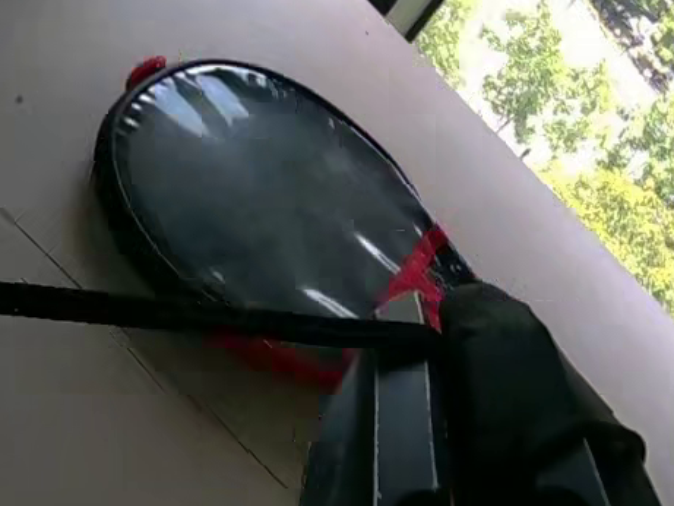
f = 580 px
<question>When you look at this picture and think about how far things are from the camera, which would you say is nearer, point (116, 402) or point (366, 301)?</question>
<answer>Point (116, 402)</answer>
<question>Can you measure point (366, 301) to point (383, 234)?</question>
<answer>6.7 cm</answer>
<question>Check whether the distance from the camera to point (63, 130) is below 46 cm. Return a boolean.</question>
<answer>True</answer>
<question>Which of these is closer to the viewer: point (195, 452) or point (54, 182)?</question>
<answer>Point (195, 452)</answer>
